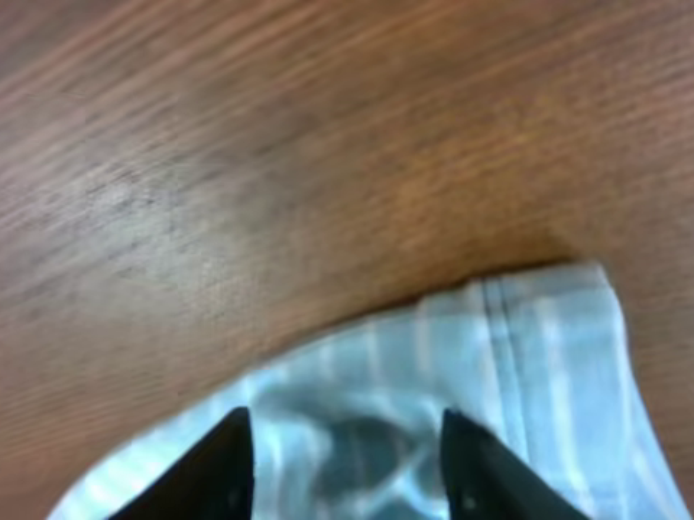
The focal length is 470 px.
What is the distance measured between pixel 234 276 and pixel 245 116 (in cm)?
3.4

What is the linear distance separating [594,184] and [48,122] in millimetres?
114

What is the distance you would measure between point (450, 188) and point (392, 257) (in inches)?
0.71

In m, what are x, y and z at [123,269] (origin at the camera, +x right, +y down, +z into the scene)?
(-0.052, 0.002, 0.110)

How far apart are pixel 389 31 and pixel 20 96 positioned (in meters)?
0.08

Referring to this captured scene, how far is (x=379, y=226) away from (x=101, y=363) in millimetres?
80

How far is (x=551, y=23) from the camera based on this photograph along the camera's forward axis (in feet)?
0.26

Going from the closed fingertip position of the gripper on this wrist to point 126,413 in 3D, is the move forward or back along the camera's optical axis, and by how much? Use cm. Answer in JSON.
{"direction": "forward", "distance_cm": 2.8}

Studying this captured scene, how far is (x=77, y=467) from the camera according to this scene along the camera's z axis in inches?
5.19

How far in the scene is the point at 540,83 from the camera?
81 millimetres

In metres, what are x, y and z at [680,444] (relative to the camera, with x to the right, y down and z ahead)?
(0.067, 0.037, 0.092)

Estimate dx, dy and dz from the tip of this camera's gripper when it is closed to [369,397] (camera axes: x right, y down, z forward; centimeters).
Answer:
(0.3, -0.6, 0.3)

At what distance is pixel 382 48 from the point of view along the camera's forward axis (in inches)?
3.34

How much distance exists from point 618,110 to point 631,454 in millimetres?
65

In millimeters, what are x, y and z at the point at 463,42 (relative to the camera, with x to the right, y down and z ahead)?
(21, -38, 82)

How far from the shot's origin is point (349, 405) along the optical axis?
10.0 cm

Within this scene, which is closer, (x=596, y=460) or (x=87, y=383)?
(x=596, y=460)

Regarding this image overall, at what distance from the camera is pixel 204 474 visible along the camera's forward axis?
6.6 cm

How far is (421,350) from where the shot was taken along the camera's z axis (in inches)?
3.61

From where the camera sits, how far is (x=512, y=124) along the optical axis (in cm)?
8.4

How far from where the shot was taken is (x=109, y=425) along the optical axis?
0.410ft

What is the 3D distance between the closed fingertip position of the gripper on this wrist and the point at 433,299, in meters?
0.03

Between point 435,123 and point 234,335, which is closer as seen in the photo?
point 435,123

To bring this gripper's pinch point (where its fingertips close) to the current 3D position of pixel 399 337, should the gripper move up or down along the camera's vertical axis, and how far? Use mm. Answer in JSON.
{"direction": "up", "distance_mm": 19}
